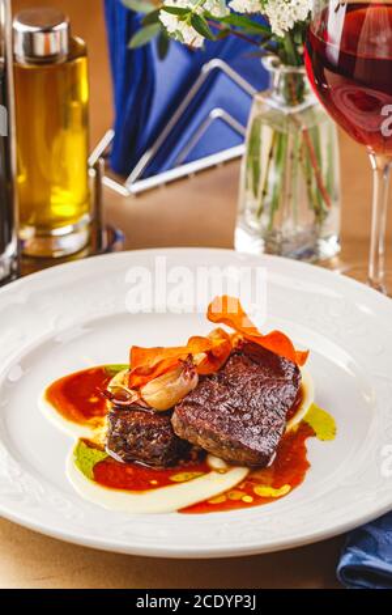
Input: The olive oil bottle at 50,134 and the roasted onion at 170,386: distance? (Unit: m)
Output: About 0.3 m
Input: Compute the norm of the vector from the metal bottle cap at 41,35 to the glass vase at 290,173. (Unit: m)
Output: About 0.2 m
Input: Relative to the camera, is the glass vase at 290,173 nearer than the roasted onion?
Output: No
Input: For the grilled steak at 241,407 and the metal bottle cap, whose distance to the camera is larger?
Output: The metal bottle cap
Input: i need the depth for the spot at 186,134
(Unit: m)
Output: About 1.5 m
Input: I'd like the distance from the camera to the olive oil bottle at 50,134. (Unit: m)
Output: About 1.3 m
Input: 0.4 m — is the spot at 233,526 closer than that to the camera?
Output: No
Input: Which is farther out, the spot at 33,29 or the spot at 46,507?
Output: The spot at 33,29
